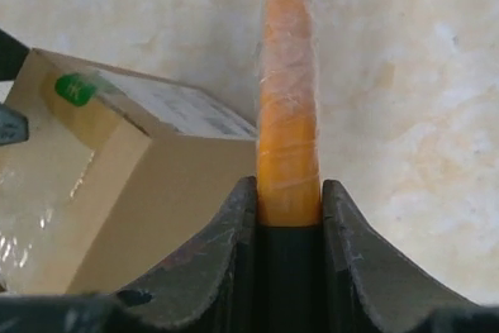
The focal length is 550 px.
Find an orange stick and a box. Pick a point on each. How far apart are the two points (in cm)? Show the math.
Orange stick: at (289, 184), depth ≈ 12.4 cm
Box: at (80, 200), depth ≈ 27.8 cm
Gap across the image ≈ 11.6 cm
Depth gap = 27.8 - 12.4 = 15.4 cm
Total distance = sqrt(gap across the image^2 + depth gap^2) = sqrt(11.6^2 + 15.4^2) = 19.3 cm
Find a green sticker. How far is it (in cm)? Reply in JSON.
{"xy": [74, 86], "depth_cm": 28.4}
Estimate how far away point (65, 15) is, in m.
0.518
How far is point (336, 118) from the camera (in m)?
0.425
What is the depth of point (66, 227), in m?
0.279
